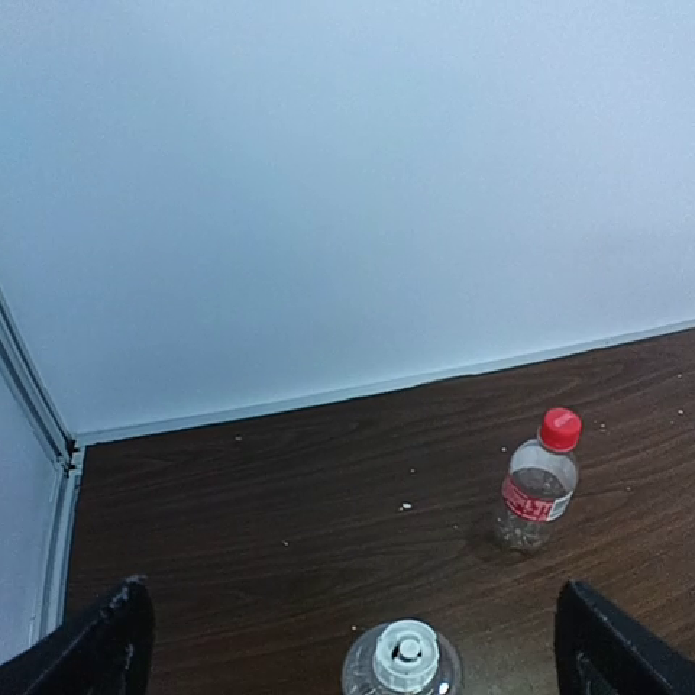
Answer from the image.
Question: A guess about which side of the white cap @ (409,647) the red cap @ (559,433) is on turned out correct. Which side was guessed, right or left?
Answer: right

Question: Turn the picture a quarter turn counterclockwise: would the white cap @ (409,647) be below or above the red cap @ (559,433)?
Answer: below

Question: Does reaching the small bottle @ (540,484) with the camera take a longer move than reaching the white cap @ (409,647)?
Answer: yes

